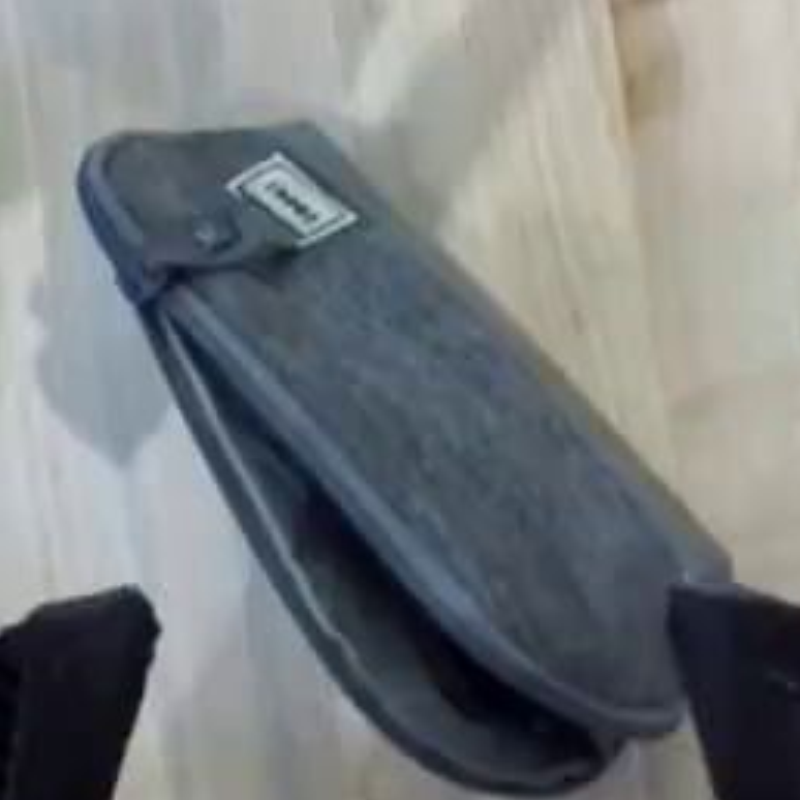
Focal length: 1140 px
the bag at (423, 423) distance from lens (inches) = 11.0
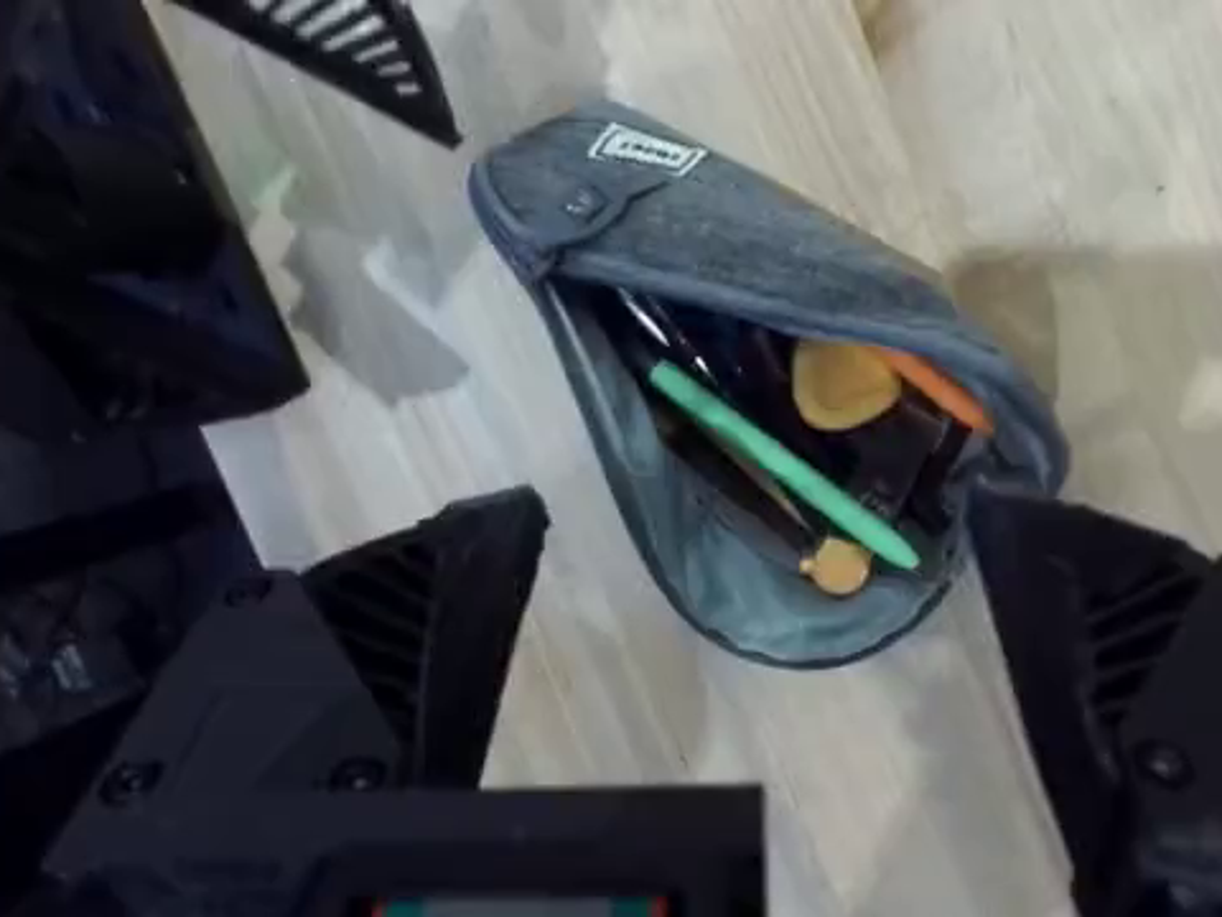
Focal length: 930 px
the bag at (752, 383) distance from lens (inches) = 13.3
